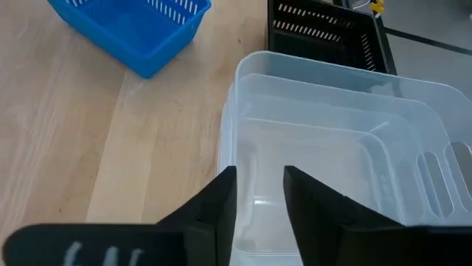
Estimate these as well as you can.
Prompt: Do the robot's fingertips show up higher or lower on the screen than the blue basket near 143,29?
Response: Lower.

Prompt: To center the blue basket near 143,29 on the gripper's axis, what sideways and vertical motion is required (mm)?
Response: Left: 128 mm; up: 73 mm.

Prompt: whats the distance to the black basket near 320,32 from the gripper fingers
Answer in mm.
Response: Approx. 312 mm.

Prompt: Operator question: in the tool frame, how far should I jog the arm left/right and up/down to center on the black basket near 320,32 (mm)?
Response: Right: 111 mm; up: 73 mm.

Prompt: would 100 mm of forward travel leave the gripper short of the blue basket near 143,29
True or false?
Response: True.

